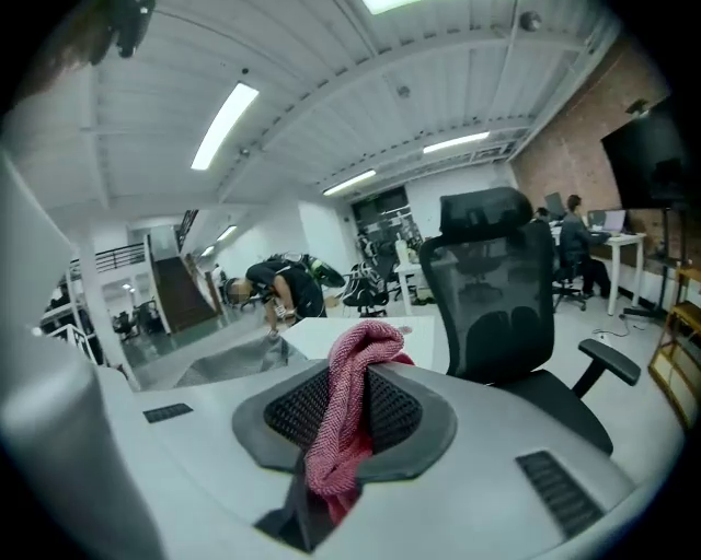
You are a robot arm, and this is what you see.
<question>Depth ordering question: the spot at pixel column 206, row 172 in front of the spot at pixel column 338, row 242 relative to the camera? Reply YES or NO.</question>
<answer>YES.</answer>
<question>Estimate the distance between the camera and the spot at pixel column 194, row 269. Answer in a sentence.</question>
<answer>The distance from the camera to the spot at pixel column 194, row 269 comes out to 4.72 meters.</answer>
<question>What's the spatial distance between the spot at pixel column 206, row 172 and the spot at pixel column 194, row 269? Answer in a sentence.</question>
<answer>The distance of the spot at pixel column 206, row 172 from the spot at pixel column 194, row 269 is about 4.51 meters.</answer>
